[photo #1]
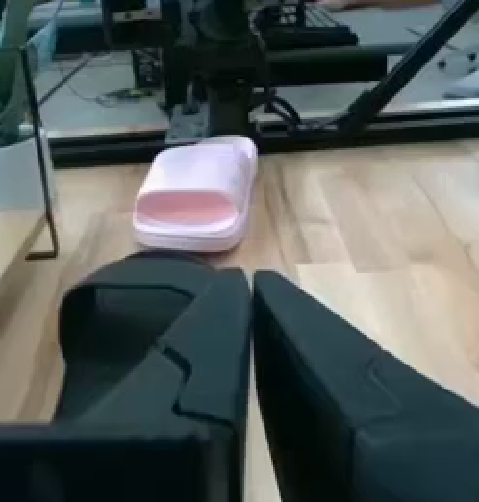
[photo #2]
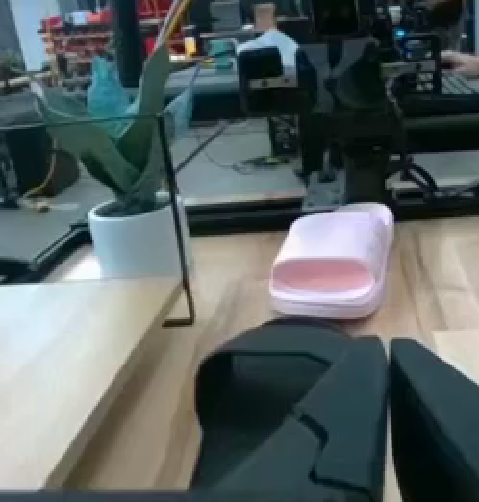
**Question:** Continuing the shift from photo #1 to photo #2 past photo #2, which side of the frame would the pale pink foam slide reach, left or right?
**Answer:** right

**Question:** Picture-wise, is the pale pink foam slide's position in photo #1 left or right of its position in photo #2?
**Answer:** left

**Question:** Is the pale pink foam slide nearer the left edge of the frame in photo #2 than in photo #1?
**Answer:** no

